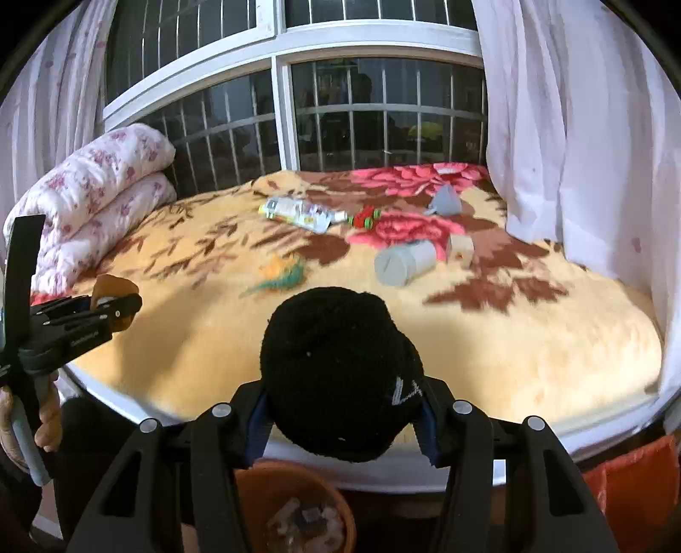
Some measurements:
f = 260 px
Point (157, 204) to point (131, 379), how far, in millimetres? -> 688
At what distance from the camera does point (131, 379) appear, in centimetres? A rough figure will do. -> 21
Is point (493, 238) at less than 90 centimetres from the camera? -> Yes.
